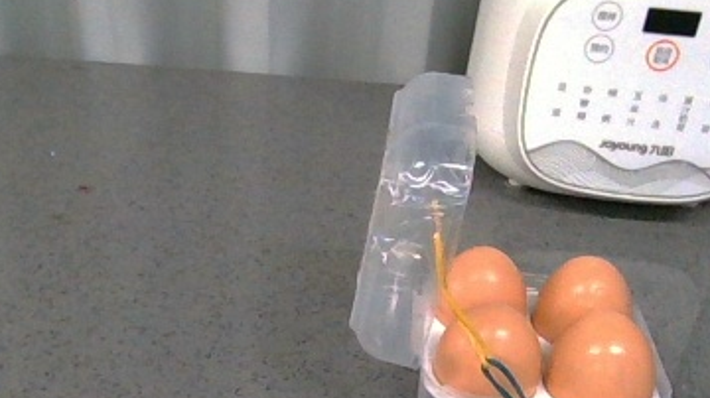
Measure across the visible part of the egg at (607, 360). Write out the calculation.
Physical span ≈ 4.0 cm
Edge pixels: (548, 357), (654, 364)
Span in pixels = √((654 - 548)² + (364 - 357)²) = 106 px
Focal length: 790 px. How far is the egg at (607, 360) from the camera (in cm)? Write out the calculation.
Distance from the camera = focal length × physical span / span in pixels = 790 × 4.0 / 106 = 29.8 cm
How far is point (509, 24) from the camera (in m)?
0.51
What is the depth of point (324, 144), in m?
0.63
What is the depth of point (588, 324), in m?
0.32
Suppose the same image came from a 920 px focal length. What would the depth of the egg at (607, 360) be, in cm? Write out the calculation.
Distance from the camera = focal length × physical span / span in pixels = 920 × 4.0 / 106 = 34.7 cm
